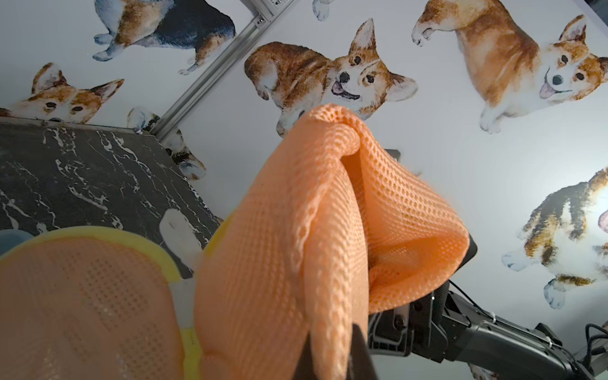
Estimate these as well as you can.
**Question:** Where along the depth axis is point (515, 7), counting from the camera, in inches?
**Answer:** 23.6 in

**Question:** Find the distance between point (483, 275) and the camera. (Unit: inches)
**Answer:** 26.3 in

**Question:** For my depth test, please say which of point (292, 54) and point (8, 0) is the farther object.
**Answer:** Point (292, 54)

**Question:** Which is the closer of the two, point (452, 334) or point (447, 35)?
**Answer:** Point (452, 334)

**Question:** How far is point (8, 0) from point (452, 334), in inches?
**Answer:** 26.7 in

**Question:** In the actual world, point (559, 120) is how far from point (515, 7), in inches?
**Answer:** 10.0 in

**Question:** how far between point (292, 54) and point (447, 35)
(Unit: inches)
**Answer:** 14.7 in

